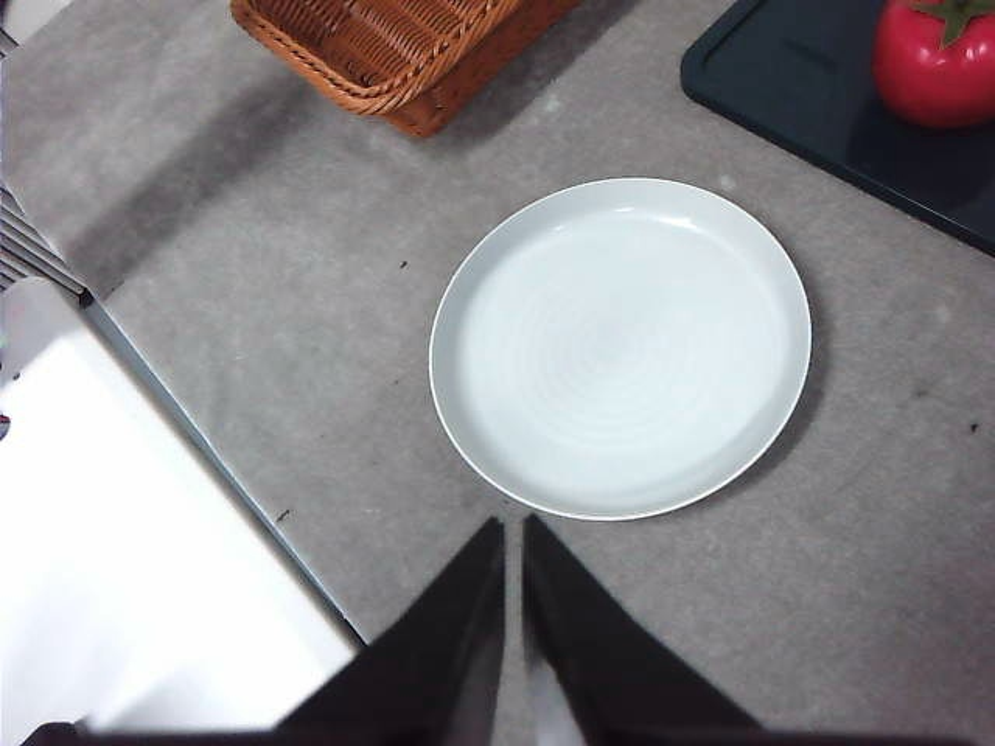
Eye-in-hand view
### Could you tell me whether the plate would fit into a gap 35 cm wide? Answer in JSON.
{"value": true}

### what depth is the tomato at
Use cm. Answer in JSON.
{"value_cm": 31.7}

